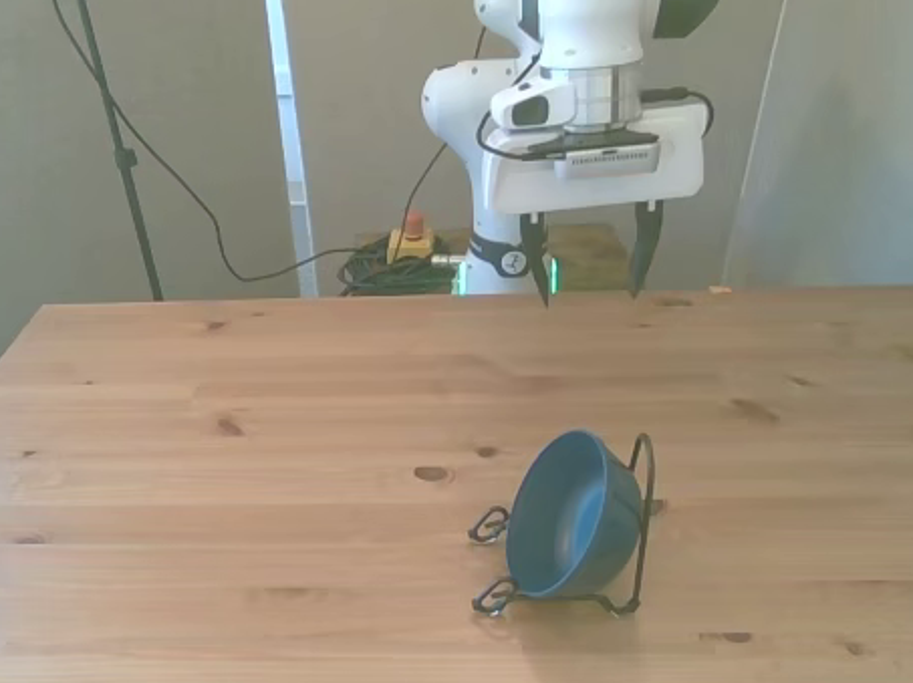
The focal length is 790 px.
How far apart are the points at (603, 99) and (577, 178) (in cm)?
7.7
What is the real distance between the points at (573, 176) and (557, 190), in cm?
1.8
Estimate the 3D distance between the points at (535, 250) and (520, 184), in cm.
6.9
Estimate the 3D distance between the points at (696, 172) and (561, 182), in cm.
11.9
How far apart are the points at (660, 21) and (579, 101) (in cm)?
13.3
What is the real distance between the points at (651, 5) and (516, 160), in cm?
17.8
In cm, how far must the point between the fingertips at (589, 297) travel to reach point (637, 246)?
6.8
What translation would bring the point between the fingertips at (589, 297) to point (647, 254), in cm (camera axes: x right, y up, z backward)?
4.7, 3.8, 3.2
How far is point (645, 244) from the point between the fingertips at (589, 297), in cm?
7.4
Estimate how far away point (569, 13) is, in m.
0.62
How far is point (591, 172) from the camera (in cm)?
70.1
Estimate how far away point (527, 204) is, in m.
0.71
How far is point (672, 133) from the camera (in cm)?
68.5
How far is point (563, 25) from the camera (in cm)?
63.4
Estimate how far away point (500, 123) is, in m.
0.67
